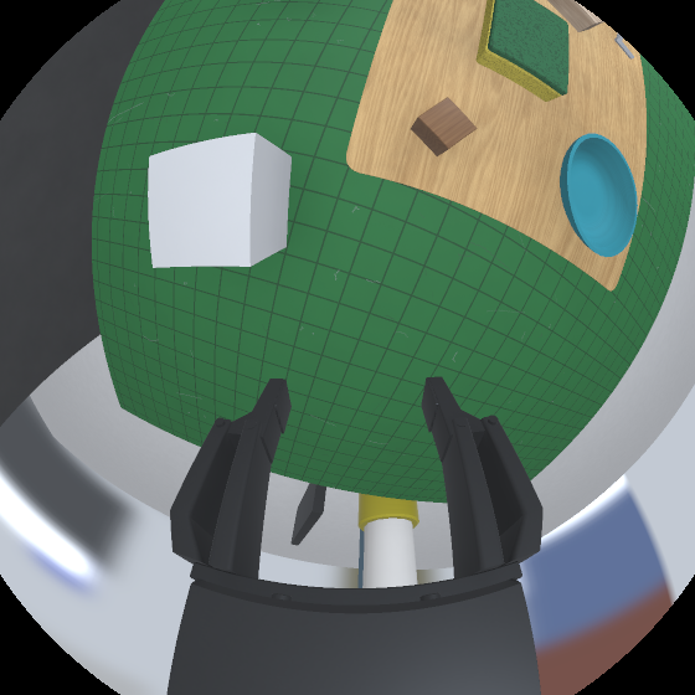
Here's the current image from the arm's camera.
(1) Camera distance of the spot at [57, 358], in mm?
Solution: about 236 millimeters
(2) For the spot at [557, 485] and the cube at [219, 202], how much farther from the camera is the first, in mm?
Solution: about 1582 millimeters
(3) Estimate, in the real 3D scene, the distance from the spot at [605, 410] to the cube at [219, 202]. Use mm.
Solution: about 2259 millimeters
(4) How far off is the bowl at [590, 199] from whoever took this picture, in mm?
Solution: about 107 millimeters
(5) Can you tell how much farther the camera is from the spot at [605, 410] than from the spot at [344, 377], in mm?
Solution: about 961 millimeters
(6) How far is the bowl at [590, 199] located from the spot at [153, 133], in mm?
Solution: about 328 millimeters
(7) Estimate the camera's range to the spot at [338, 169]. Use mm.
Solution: about 127 millimeters
